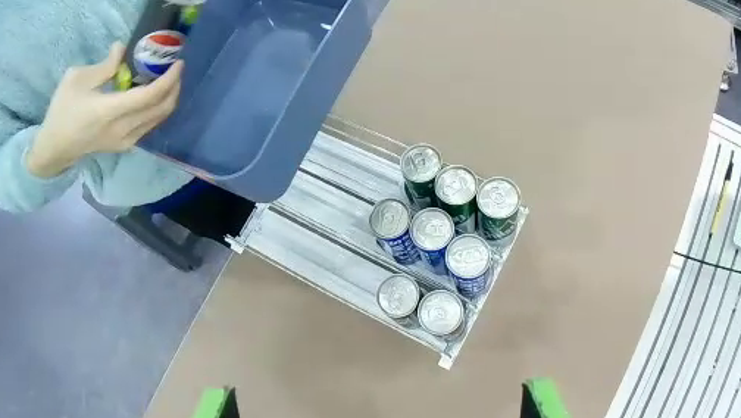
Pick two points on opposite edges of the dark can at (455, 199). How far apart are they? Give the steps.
Real size ≈ 4.5 cm
Opposite edges: (437, 199), (475, 199)
Size in the image = 475 − 437 = 38 px
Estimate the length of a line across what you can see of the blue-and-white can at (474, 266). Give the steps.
Real size ≈ 5.0 cm
Opposite edges: (447, 266), (491, 266)
Size in the image = 491 − 447 = 44 px
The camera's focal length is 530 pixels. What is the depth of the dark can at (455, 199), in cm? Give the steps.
Distance from the camera = focal length × real size / size in the image = 530 × 4.5 / 38 = 62.8 cm
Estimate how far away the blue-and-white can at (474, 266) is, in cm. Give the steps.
Distance from the camera = focal length × real size / size in the image = 530 × 5.0 / 44 = 60.2 cm
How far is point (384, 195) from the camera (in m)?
0.780
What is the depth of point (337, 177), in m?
0.804
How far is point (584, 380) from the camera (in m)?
0.653
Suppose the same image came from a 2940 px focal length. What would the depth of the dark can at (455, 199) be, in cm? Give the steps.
Distance from the camera = focal length × real size / size in the image = 2940 × 4.5 / 38 = 348.2 cm
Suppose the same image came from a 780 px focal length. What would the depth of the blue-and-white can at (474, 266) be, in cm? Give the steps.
Distance from the camera = focal length × real size / size in the image = 780 × 5.0 / 44 = 88.6 cm
